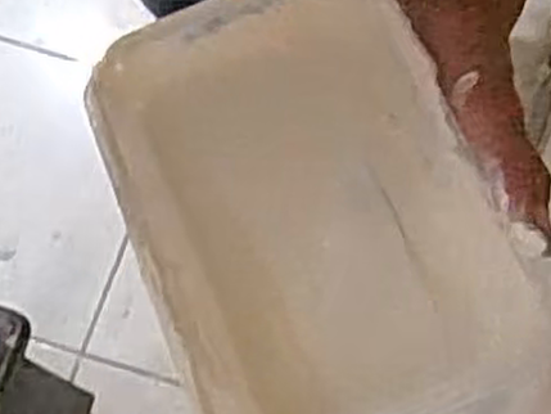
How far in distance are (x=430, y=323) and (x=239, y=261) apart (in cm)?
7.2

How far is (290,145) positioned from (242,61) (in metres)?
0.04

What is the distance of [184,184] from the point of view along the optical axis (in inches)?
13.79

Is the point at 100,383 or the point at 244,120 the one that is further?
the point at 100,383

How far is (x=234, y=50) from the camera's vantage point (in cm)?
35.8

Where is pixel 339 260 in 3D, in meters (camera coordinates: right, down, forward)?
(0.023, 0.019, 0.347)

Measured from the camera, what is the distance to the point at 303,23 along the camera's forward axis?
0.36m

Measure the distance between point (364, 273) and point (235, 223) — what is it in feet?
0.16

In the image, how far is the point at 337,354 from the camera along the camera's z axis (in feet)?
1.10

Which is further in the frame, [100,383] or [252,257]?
[100,383]

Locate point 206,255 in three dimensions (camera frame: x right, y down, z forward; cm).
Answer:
(-2.4, 1.7, 34.4)

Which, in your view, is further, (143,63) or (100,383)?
(100,383)

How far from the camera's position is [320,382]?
13.03 inches

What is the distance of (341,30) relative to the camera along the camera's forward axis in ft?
1.17

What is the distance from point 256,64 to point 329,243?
72 millimetres

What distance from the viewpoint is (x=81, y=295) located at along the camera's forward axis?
3.248ft

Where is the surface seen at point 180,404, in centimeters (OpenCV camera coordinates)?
(-9.1, 19.1, 94.8)

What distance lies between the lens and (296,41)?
35.8 centimetres

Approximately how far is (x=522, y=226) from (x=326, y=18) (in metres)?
0.12

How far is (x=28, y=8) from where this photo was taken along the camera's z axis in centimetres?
108.7

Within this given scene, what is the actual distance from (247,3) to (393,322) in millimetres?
129
